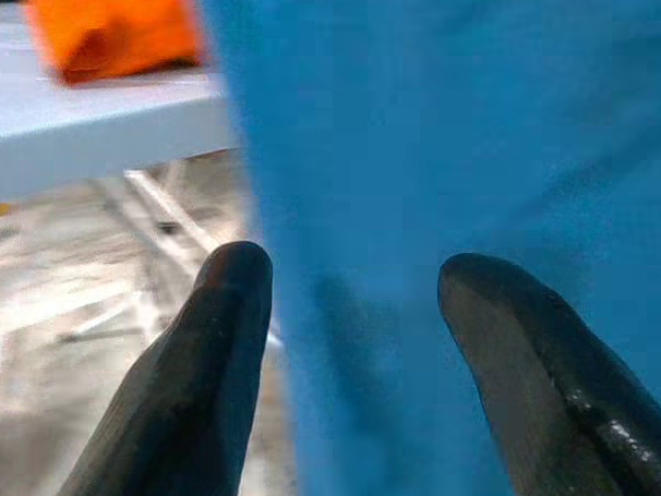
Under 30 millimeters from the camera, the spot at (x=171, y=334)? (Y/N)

N

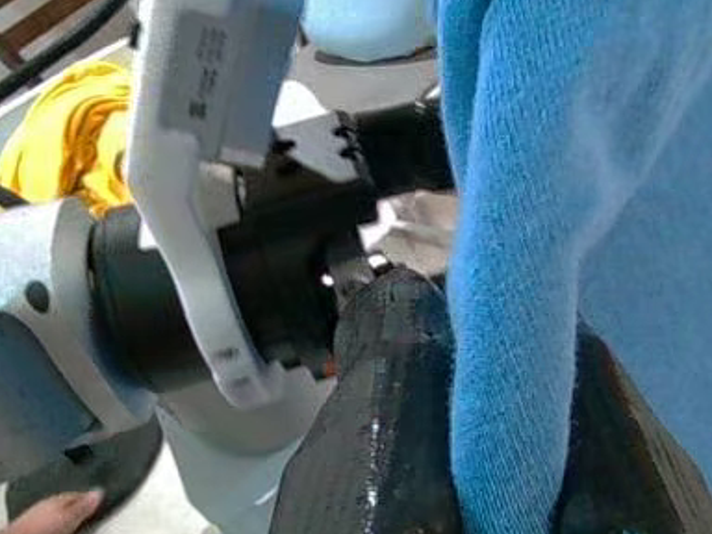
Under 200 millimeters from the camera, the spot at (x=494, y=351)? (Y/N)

Y

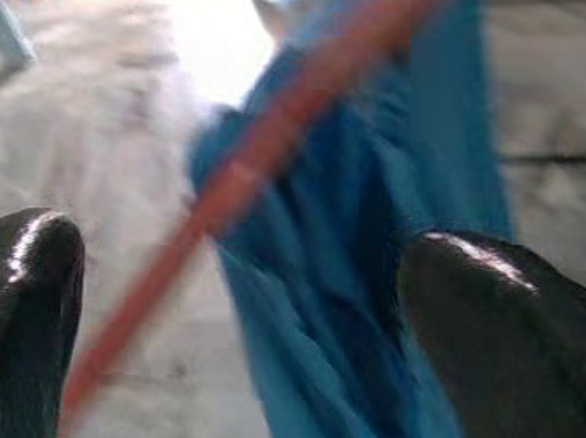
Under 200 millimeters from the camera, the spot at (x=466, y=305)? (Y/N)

Y

